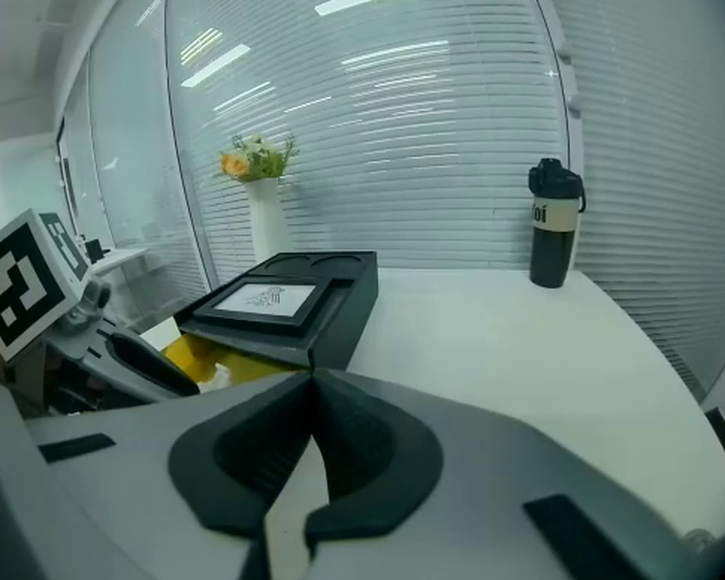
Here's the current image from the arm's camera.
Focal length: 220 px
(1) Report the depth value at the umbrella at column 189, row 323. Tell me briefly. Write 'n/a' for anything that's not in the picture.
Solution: n/a
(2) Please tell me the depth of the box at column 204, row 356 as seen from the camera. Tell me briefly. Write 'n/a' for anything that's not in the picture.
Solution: It's about 25.8cm away.
